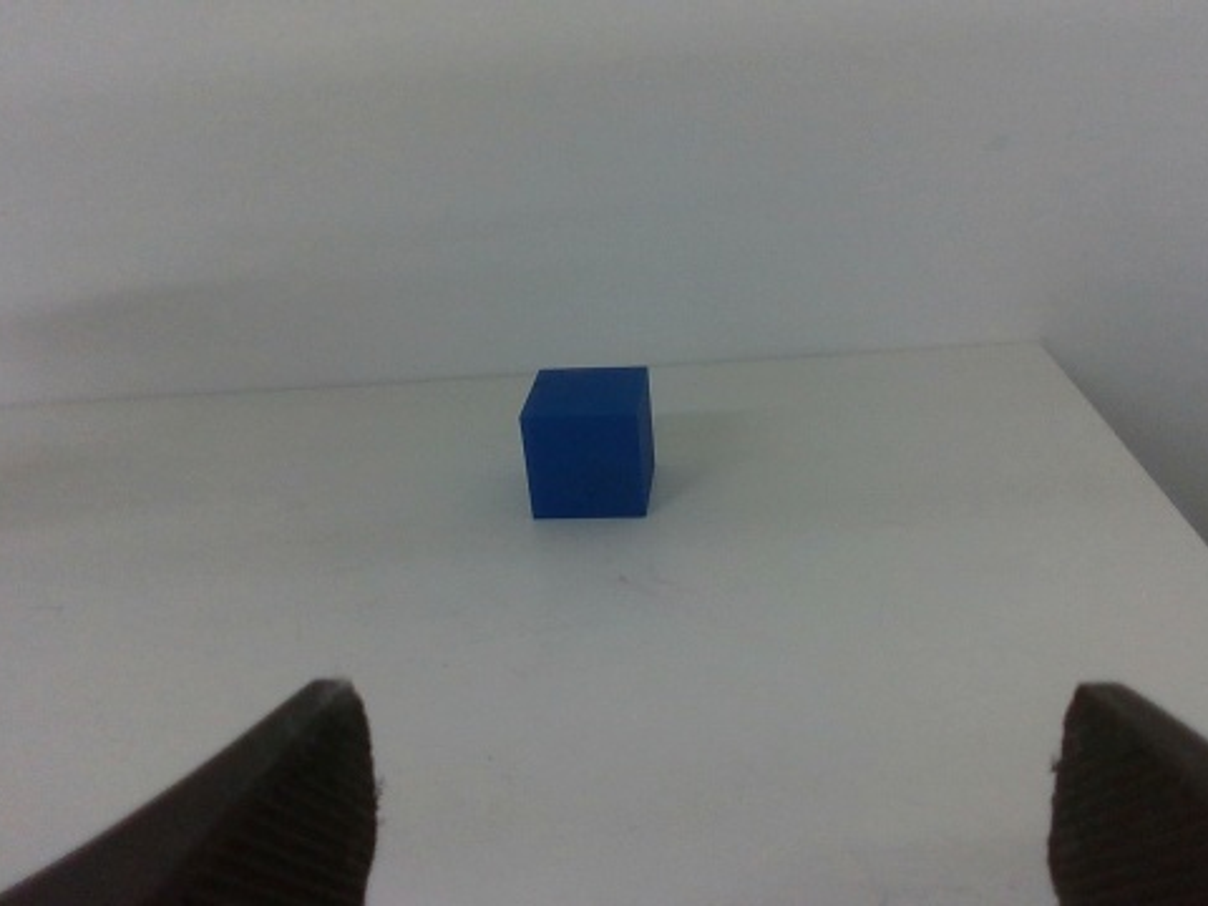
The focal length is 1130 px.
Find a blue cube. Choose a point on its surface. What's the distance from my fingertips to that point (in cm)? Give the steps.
Where the fingertips would meet: at (710, 765), depth ≈ 11.9 cm
Blue cube: at (585, 441), depth ≈ 47.4 cm
Ahead = object depth - fingertip depth = 47.4 - 11.9 = 35.5 cm
Right of the fingertips ≈ -3.0 cm
Down from the fingertips ≈ -3.9 cm
Straight-line distance = √(ahead² + right² + down²) = √(35.5² + (-3.0)² + (-3.9)²) = 35.8 cm
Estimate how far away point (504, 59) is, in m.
0.583
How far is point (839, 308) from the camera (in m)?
0.644
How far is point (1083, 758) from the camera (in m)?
0.111
